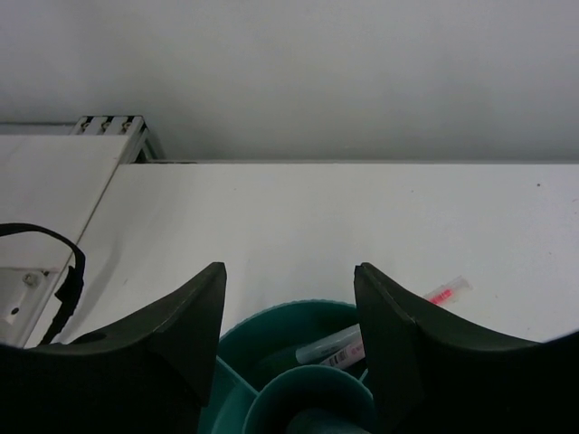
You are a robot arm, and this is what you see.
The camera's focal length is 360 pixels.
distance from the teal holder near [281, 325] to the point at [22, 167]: 0.409 metres
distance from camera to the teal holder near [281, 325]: 0.218 metres
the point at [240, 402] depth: 0.218 metres
